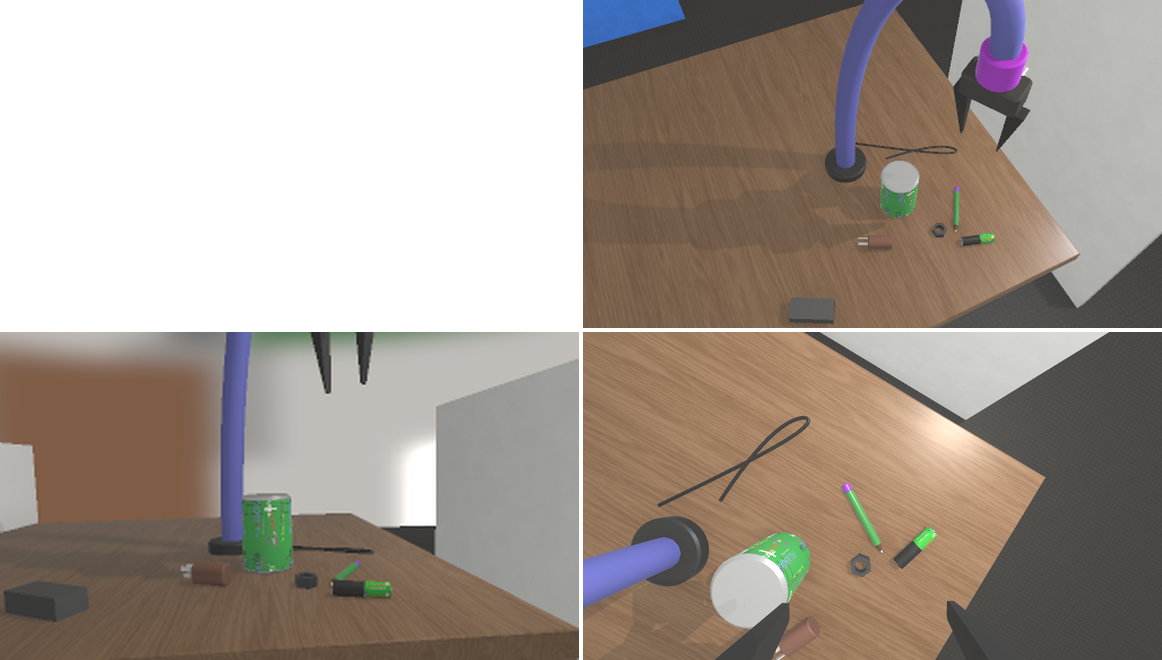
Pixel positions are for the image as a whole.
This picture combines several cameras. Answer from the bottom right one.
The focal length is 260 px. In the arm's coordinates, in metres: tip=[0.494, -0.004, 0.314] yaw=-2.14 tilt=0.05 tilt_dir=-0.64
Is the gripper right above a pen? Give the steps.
Pen: pixel (862, 516)
Where the gripper would land: (867, 520)
Offset right in the image ≈ -0.006 m
Offset up in the image ≈ 0.006 m
Image right, in the arm's axes = (cos(yaw), sin(yaw)) = (cos(-2.14), sin(-2.14)) = (-0.539, -0.842)
Image up, in the arm's axes = (-sin(yaw), cos(yaw)) = (0.842, -0.539)
Move = offset right × image right + offset up × image up = -0.006 × (-0.539, -0.842) + 0.006 × (0.842, -0.539) = (0.008, 0.002) m
New position = tip + move = (0.494, -0.004) + (0.008, 0.002) = (0.502, -0.002) m
Length of the move = √(0.008² + 0.002²) = 0.008 m
Lined up (within 0.02 m)? 0.008 < 0.02, so yes
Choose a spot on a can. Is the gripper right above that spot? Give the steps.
Can: pixel (759, 578)
Where the gripper would land: (867, 520)
Offset right in the image ≈ -0.101 m
Offset up in the image ≈ -0.040 m
Image right, in the arm's axes = (cos(yaw), sin(yaw)) = (cos(-2.14), sin(-2.14)) = (-0.539, -0.842)
Image up, in the arm's axes = (-sin(yaw), cos(yaw)) = (0.842, -0.539)
Move = offset right × image right + offset up × image up = -0.101 × (-0.539, -0.842) + (-0.040) × (0.842, -0.539) = (0.021, 0.107) m
New position = tip + move = (0.494, -0.004) + (0.021, 0.107) = (0.515, 0.103) m
Length of the move = √(0.021² + 0.107²) = 0.109 m
Lined up (within 0.02 m)? 0.109 ≥ 0.02, so no
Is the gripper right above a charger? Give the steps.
Charger: pixel (798, 637)
Where the gripper would land: (867, 520)
Offset right in the image ≈ -0.089 m
Offset up in the image ≈ -0.147 m
Image right, in the arm's axes = (cos(yaw), sin(yaw)) = (cos(-2.14), sin(-2.14)) = (-0.539, -0.842)
Image up, in the arm's axes = (-sin(yaw), cos(yaw)) = (0.842, -0.539)
Move = offset right × image right + offset up × image up = -0.089 × (-0.539, -0.842) + (-0.147) × (0.842, -0.539) = (-0.076, 0.154) m
New position = tip + move = (0.494, -0.004) + (-0.076, 0.154) = (0.418, 0.150) m
Length of the move = √((-0.076)² + 0.154²) = 0.172 m
Lined up (within 0.02 m)? 0.172 ≥ 0.02, so no
